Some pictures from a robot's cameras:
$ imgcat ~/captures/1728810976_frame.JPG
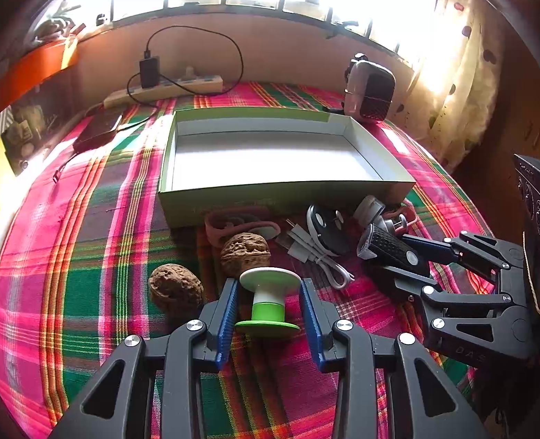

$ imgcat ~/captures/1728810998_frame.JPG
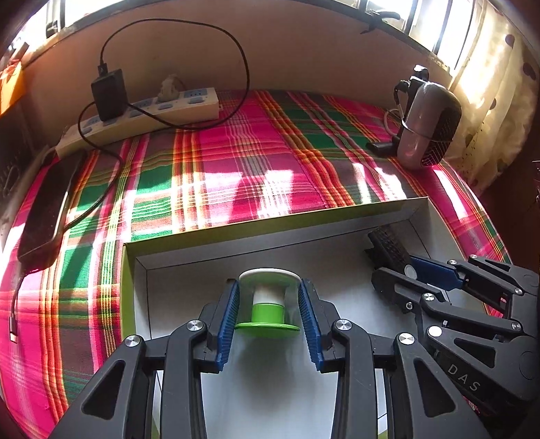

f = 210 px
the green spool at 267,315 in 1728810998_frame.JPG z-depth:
3.7 in.
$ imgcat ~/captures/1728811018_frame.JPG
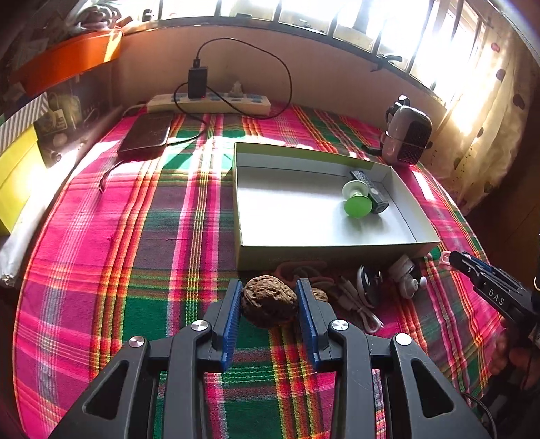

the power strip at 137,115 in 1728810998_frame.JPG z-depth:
8.4 in.
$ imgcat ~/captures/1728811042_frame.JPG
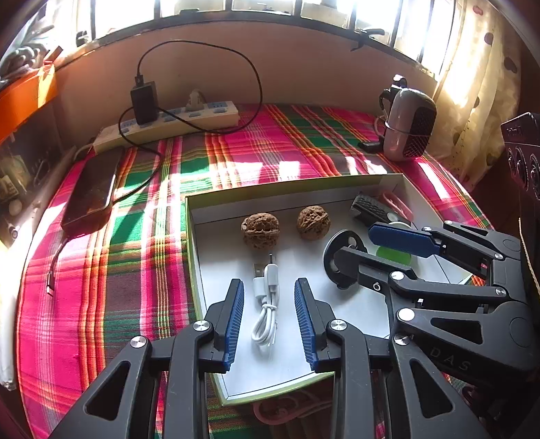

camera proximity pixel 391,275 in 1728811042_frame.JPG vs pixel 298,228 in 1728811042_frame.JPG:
Pixel 391,275 in 1728811042_frame.JPG.
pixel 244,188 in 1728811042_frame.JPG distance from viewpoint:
6.8 in.
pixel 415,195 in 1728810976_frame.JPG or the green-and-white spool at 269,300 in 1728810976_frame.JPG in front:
The green-and-white spool at 269,300 in 1728810976_frame.JPG.
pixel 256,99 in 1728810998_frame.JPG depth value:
12.4 in.
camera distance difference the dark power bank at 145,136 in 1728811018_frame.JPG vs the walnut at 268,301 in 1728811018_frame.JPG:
6.5 in.
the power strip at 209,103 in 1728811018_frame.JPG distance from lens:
14.3 in.
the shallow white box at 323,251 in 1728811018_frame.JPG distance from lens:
6.4 in.
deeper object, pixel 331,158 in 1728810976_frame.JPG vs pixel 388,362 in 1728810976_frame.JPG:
Pixel 331,158 in 1728810976_frame.JPG.
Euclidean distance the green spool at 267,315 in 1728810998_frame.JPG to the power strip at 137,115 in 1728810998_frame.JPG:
10.8 in.
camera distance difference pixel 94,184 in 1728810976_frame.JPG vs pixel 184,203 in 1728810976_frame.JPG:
1.4 in.
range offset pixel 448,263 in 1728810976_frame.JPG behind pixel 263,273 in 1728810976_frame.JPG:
0.9 in.
